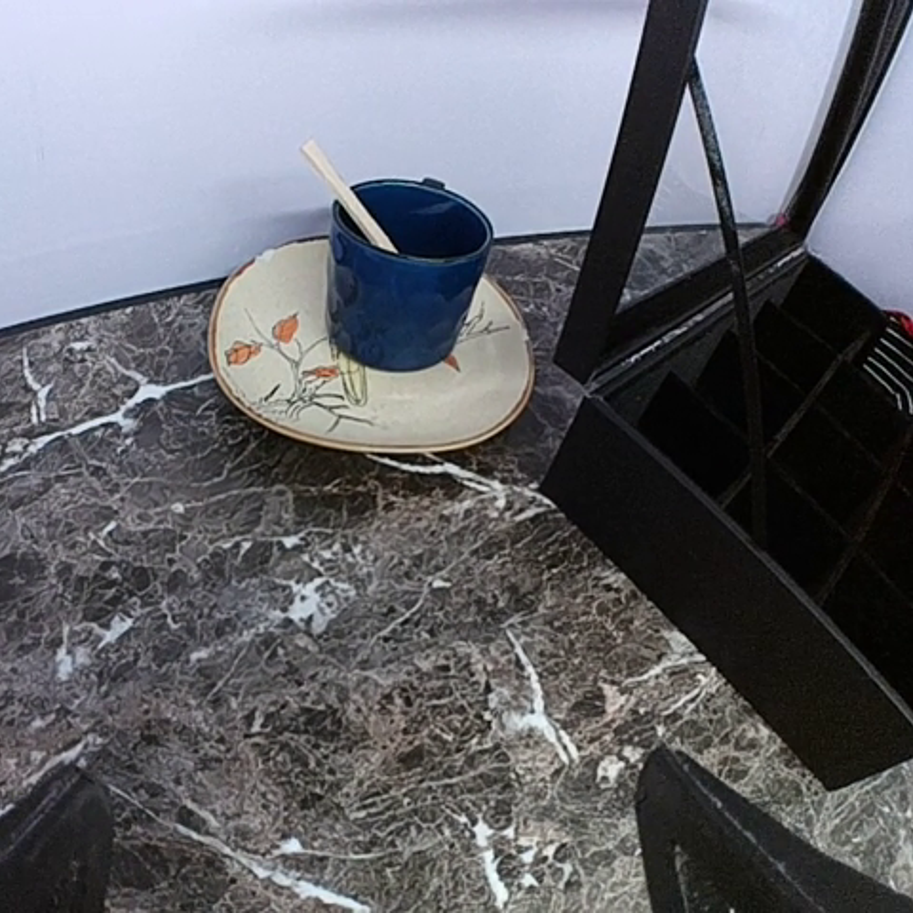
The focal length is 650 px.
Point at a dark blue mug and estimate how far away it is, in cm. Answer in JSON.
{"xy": [396, 305], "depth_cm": 34.1}
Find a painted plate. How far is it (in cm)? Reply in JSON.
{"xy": [276, 366], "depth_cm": 37.9}
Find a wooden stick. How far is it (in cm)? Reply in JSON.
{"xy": [310, 151], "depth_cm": 32.6}
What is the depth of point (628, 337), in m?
0.313
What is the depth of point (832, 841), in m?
0.232
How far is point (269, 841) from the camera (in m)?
0.230
